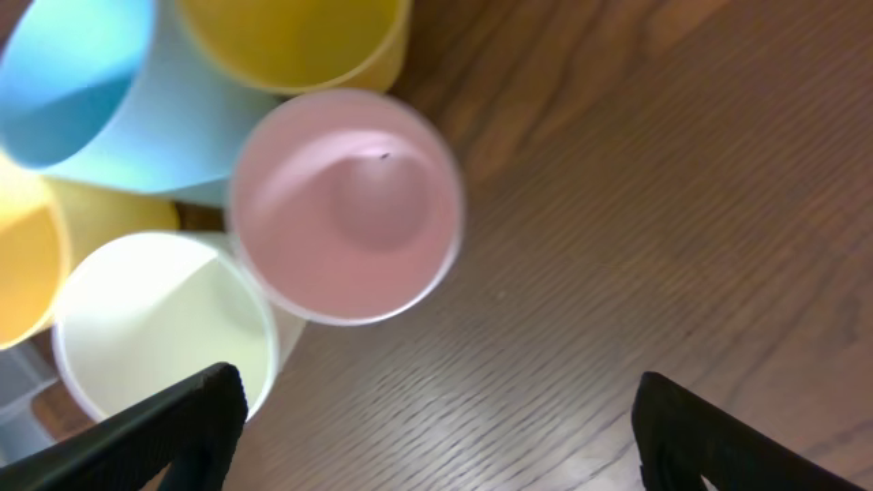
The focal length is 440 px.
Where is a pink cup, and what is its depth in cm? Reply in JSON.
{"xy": [347, 209], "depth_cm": 21.1}
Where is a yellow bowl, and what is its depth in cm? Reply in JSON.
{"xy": [298, 47], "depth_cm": 21.5}
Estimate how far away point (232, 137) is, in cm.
16.2
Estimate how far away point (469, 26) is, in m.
0.214
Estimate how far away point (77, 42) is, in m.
0.160
